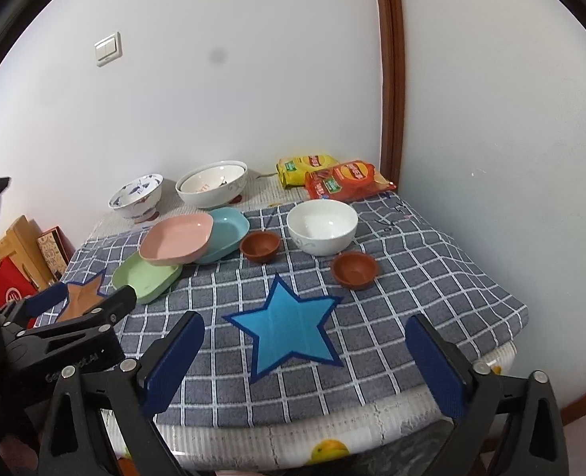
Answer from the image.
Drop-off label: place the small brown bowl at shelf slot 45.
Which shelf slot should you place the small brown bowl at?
Shelf slot 45
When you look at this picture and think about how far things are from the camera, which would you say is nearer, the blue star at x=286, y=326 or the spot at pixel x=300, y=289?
The blue star at x=286, y=326.
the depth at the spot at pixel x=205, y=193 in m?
About 0.528 meters.
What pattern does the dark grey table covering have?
It has a grid of thin, light lines forming squares.
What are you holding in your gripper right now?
Your gripper isn't holding anything.
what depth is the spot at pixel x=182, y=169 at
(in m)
About 0.674 meters.
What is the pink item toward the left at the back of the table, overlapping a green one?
A pink plate
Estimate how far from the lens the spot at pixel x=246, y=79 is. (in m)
About 0.560 meters.
